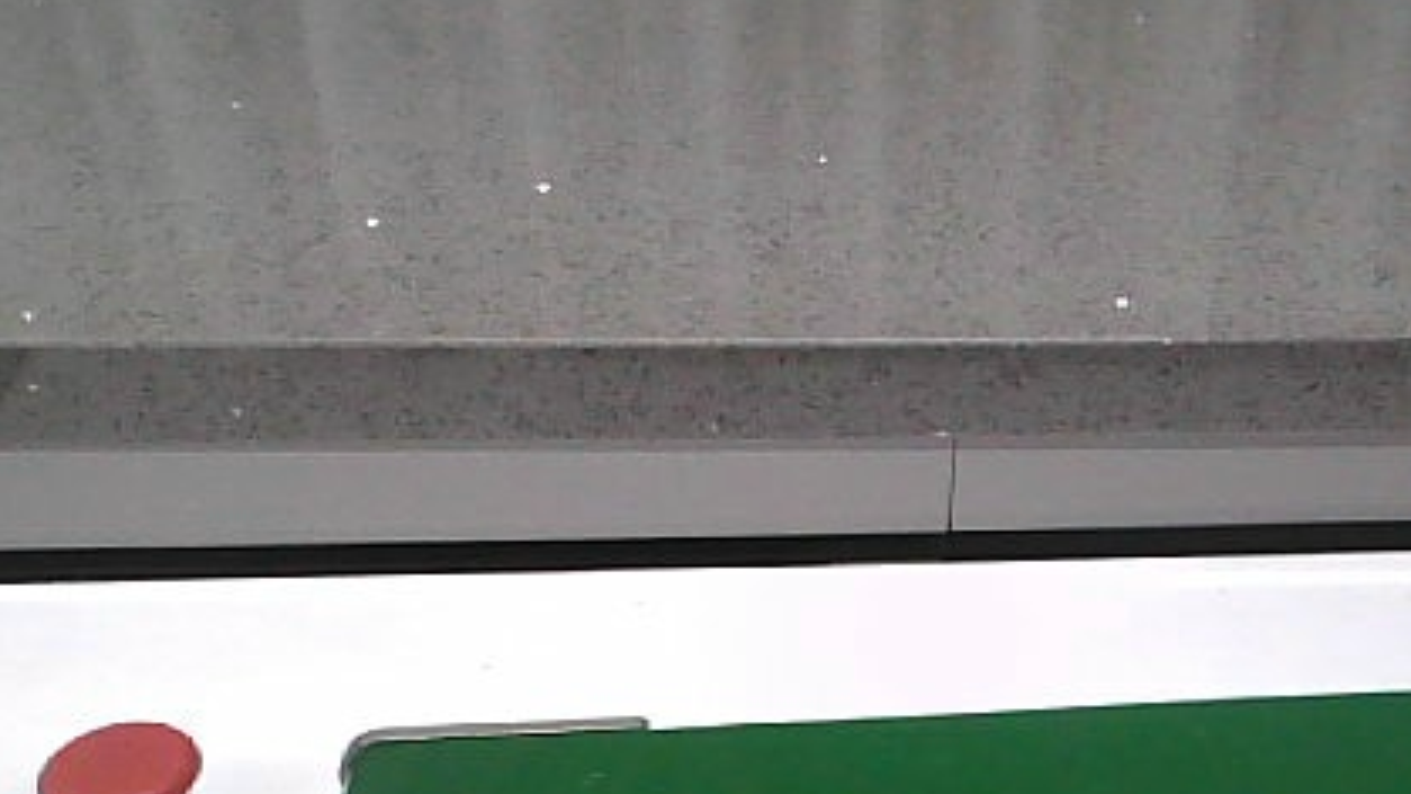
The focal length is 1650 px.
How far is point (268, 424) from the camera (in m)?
0.598
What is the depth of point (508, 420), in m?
0.603
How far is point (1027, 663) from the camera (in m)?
0.595
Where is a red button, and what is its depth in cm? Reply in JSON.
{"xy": [123, 775], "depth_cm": 42.2}
